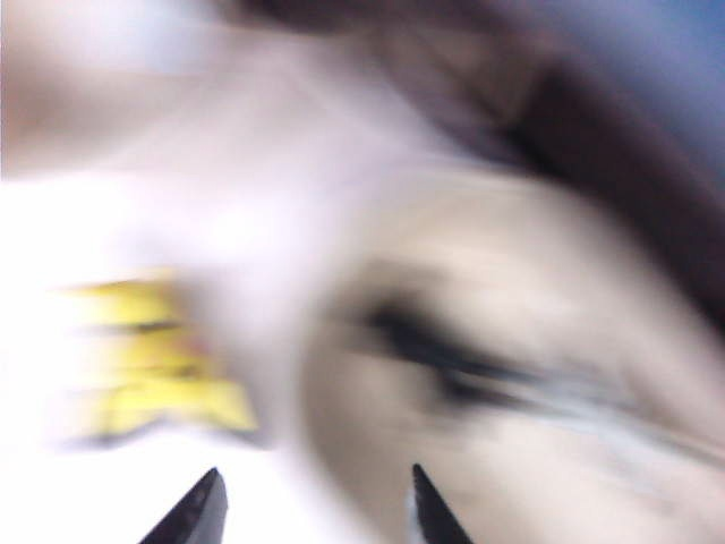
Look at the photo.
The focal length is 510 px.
The image puts pixel (175, 161) at a depth of 199 mm.
The range from the camera to pixel (361, 523) is 198 mm.
Relative to the camera, pixel (5, 27) sits at a depth of 196 mm.
The camera sees pixel (318, 469) at a depth of 199 mm.
Measured from the camera, pixel (551, 17) is 190 mm away.
The image puts pixel (409, 145) at a depth of 195 mm.
